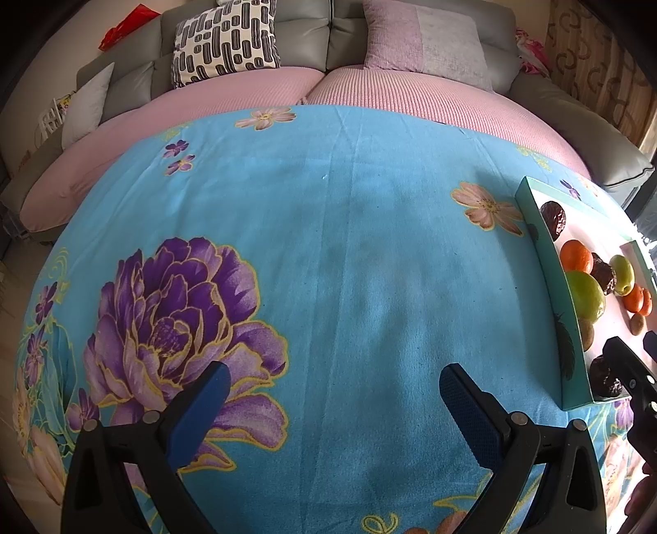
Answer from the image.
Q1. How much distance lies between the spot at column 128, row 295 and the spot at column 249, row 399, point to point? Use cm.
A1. 13.1 cm

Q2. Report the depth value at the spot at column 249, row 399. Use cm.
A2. 12.2 cm

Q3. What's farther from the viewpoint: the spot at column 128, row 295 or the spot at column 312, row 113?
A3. the spot at column 312, row 113

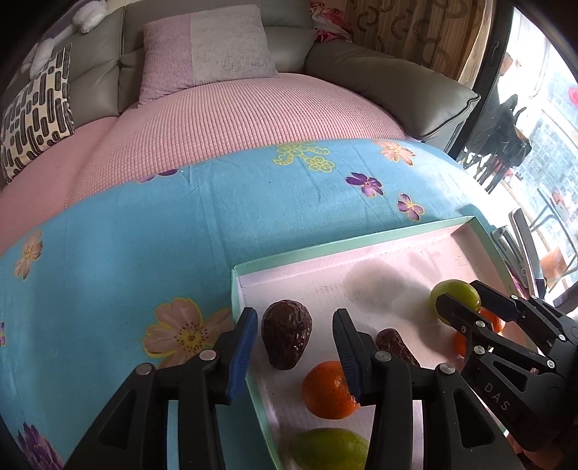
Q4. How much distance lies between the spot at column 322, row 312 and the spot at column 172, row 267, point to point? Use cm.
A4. 12.9 cm

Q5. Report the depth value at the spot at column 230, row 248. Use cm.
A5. 18.6 cm

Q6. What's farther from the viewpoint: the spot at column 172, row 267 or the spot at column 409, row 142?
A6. the spot at column 409, row 142

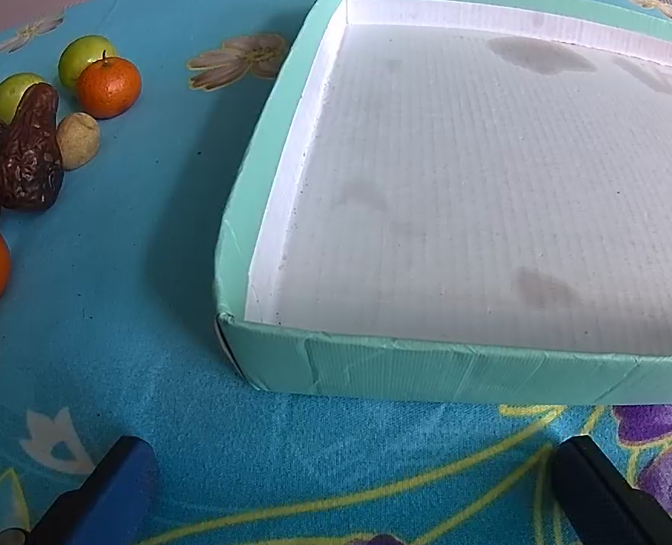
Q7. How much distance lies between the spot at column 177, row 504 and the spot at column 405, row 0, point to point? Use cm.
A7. 26.0 cm

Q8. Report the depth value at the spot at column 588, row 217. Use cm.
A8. 14.1 cm

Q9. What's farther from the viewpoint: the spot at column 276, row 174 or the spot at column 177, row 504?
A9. the spot at column 276, row 174

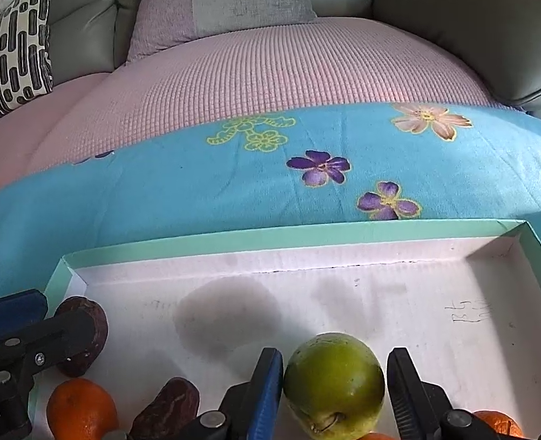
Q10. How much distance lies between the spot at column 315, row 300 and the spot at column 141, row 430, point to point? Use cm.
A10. 10.7 cm

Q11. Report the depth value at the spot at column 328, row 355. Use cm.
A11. 9.5 cm

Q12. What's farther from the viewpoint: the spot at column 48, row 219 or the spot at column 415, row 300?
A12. the spot at column 48, row 219

